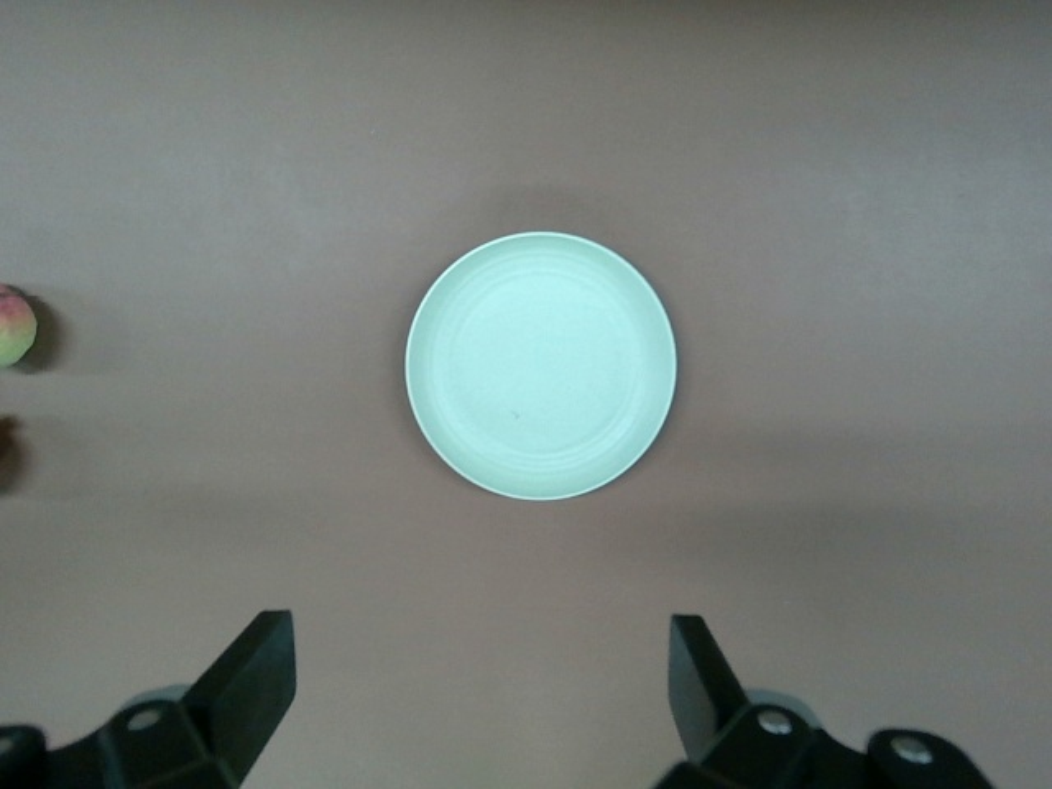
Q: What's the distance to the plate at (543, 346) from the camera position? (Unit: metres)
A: 0.554 metres
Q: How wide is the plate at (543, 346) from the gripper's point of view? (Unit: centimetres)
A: 22.6 centimetres
